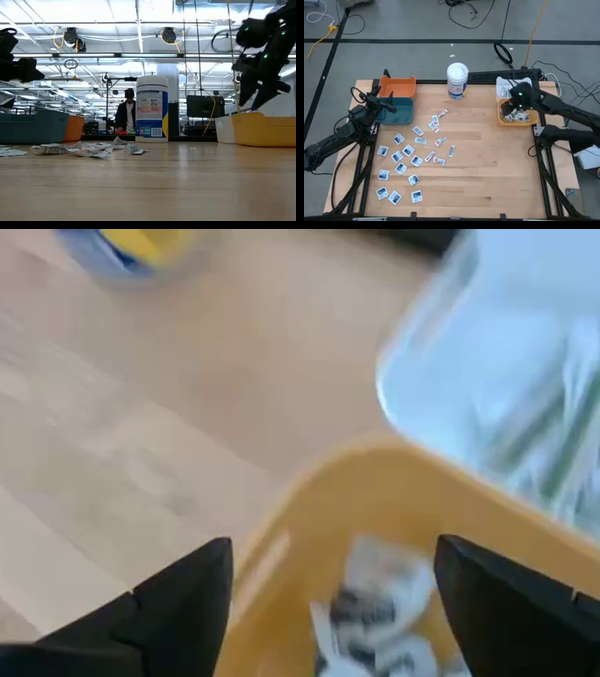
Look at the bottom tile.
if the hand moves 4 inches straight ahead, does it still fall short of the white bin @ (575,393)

Yep.

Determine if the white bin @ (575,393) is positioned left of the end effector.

Nope.

